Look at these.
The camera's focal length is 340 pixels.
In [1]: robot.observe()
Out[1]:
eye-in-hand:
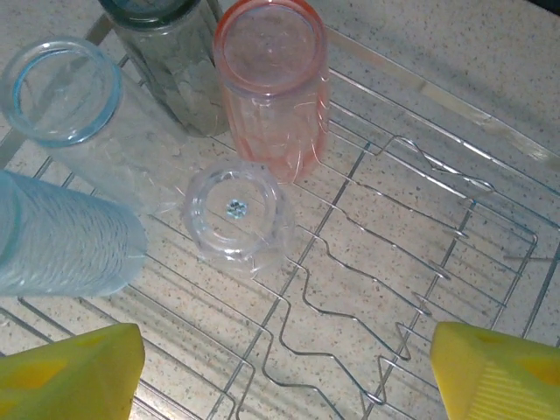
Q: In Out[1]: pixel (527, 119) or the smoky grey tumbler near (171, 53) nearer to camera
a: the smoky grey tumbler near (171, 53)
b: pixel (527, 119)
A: a
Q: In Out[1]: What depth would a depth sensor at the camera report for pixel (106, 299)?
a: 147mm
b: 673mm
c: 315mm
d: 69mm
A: c
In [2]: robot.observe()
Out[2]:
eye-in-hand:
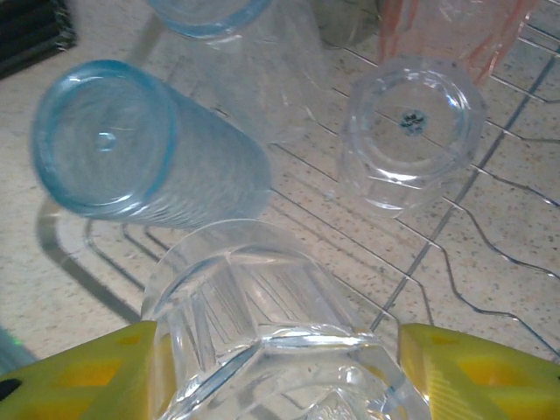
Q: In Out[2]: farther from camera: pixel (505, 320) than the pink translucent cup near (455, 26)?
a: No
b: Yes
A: b
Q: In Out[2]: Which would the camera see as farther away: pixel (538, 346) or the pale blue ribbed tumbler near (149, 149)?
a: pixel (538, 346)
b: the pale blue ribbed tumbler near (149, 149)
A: a
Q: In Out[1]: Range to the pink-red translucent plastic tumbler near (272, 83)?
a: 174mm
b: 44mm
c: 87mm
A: a
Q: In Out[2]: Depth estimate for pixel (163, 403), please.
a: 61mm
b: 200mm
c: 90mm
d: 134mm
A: c
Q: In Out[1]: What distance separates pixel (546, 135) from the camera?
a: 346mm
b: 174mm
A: a
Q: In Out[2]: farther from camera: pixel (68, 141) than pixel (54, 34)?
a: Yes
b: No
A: b
